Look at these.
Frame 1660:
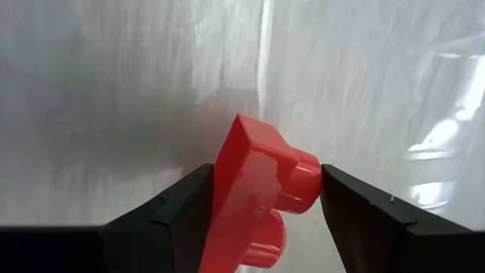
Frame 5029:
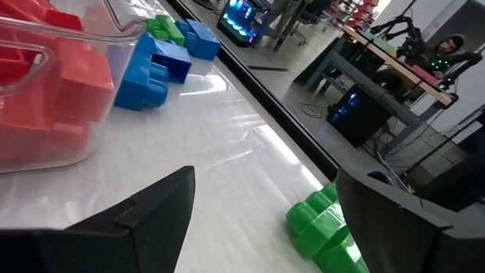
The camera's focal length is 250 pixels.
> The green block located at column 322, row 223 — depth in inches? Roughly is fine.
8in
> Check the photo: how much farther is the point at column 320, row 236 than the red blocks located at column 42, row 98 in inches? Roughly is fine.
3in
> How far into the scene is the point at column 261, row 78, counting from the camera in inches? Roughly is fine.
110in
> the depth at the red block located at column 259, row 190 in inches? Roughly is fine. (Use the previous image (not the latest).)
3in
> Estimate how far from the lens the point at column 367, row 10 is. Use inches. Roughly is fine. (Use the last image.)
148in
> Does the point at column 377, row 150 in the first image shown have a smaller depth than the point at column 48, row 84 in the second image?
no
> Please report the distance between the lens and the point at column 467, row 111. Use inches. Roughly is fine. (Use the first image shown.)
7in
